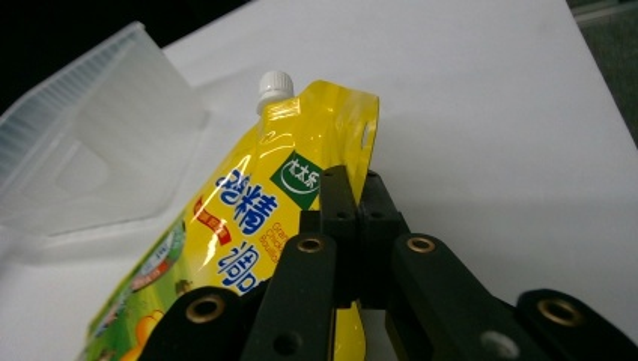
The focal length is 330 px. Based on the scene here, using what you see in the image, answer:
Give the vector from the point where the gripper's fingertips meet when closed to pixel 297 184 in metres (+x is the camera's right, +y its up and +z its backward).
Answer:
(-0.019, 0.005, -0.038)

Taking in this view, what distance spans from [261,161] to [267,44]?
0.725 ft

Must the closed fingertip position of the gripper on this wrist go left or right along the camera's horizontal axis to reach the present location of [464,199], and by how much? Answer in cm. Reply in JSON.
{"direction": "right", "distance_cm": 5.7}

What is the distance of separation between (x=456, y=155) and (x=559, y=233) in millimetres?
55

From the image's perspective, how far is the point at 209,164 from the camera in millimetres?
265

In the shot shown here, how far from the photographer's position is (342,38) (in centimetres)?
27.6

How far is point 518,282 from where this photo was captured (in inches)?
4.69

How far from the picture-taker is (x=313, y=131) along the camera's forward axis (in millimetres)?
161

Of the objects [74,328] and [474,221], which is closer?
[474,221]

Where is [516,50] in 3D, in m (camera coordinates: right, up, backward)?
(0.109, 0.071, -0.179)

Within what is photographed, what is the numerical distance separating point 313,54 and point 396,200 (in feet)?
0.571

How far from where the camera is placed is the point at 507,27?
0.627 ft

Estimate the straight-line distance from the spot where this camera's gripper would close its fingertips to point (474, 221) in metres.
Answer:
0.064

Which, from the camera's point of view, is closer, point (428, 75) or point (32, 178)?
point (428, 75)

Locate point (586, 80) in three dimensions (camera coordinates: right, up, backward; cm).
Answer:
(12.3, 4.6, -14.9)

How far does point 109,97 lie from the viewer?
0.220 m

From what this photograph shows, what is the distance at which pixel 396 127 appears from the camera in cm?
19.0

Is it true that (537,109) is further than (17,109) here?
No

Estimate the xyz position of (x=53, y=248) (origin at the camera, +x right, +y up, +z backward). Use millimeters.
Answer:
(-261, -68, -320)

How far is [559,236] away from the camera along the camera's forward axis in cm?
12.1

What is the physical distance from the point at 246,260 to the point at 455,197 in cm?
9.9

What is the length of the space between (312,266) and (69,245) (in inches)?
13.32

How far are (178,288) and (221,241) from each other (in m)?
0.035

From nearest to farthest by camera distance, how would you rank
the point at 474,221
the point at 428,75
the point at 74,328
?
1. the point at 474,221
2. the point at 428,75
3. the point at 74,328

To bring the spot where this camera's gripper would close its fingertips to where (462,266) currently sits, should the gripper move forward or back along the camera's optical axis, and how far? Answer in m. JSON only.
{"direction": "back", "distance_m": 0.048}

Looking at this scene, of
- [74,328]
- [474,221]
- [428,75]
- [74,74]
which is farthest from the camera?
[74,74]

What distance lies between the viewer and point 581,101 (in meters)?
0.145
